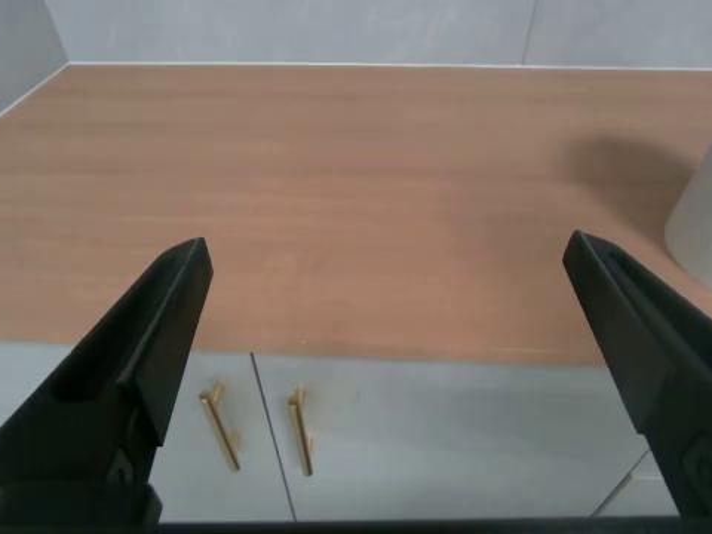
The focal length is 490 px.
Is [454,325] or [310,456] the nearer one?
[454,325]

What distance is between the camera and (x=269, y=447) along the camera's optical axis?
52.1 cm

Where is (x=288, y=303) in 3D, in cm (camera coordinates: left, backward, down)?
(5.7, -41.2, 3.1)

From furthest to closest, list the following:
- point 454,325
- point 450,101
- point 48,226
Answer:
point 450,101 > point 48,226 > point 454,325

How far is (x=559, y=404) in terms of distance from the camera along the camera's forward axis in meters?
0.421

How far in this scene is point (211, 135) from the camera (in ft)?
2.052

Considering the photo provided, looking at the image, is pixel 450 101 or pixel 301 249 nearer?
pixel 301 249

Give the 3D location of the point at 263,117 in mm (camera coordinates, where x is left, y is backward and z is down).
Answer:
(126, -660, -204)

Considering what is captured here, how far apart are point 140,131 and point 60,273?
10.68 inches

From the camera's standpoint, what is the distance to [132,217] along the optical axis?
0.501 metres

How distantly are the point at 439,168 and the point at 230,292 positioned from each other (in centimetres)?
28.8

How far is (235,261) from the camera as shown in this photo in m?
0.449

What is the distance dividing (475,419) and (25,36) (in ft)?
2.774

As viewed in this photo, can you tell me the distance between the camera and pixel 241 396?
17.12 inches

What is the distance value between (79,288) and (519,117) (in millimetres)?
572

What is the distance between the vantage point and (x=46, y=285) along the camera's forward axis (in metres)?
0.429

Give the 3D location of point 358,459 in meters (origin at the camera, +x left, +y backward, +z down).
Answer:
(-0.003, -0.536, 0.215)

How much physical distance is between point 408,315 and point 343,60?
557 mm

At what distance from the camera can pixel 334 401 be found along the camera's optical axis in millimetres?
434

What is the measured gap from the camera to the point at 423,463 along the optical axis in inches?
21.22

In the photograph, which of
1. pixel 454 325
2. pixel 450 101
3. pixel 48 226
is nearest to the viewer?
pixel 454 325

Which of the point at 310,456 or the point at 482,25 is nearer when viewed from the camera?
the point at 310,456

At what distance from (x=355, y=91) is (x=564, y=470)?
0.581 meters
